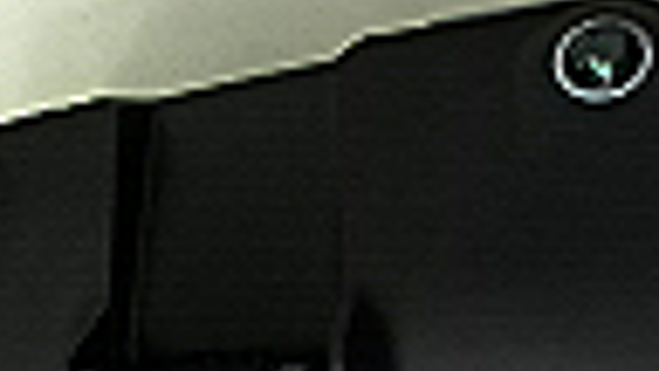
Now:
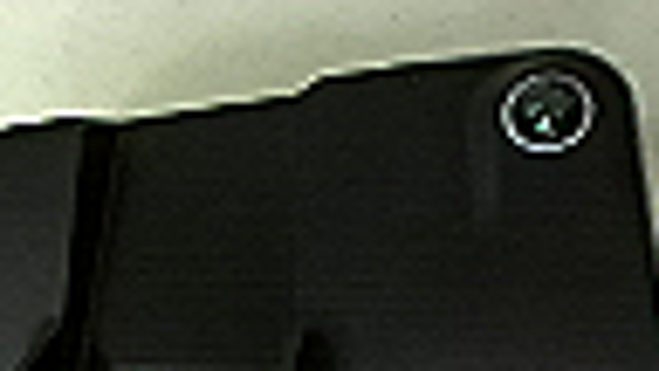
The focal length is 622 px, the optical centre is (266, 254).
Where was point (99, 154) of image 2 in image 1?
[134, 133]
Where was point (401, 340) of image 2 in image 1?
[456, 303]
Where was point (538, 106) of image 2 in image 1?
[594, 54]
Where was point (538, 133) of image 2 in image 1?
[595, 82]
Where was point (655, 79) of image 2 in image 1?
out of view
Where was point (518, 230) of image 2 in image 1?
[574, 185]
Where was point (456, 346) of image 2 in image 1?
[514, 308]
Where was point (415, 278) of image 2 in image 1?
[467, 240]
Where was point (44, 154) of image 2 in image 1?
[79, 136]
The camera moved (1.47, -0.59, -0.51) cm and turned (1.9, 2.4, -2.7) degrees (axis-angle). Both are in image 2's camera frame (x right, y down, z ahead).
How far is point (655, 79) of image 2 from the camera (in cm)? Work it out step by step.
Same point in image 1: out of view, so can't triangulate
Estimated depth ~ 63.6 cm
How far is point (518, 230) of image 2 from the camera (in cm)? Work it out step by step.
Same point in image 1: (574, 185)
Lens distortion: small
With the camera's turn undone = (574, 185) rotated by (-1.9, -2.4, 2.7) degrees = (544, 221)
Shift in x = 544 - 518 = 26 px
Pixels from centre = 544 - 266 = 278 px
Depth = (focal length * move right - pixels from centre * move ahead) / shift = (622 * 1.47 - 278 * (-0.51)) / 26 = (914.34 - (-141.78)) / 26 = 1056.12 / 26 = 40.6 cm
